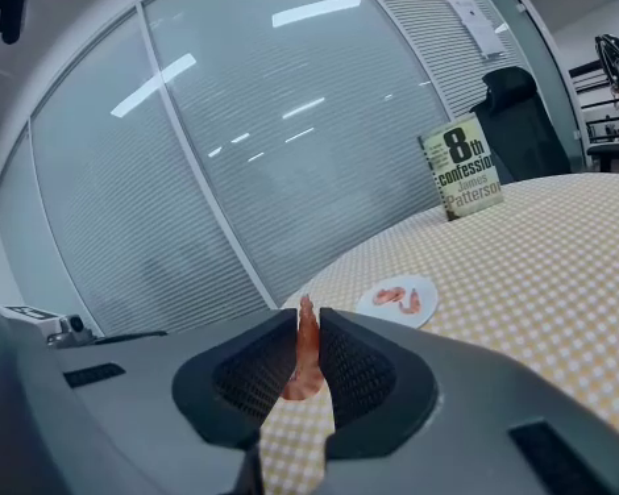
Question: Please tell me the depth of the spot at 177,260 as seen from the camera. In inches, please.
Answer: 29.9 in from the camera.

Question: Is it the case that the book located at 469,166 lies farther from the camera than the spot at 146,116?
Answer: no

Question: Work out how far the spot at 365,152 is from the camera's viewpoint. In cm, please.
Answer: Estimated at 70.6 cm.

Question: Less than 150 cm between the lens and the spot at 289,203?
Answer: yes

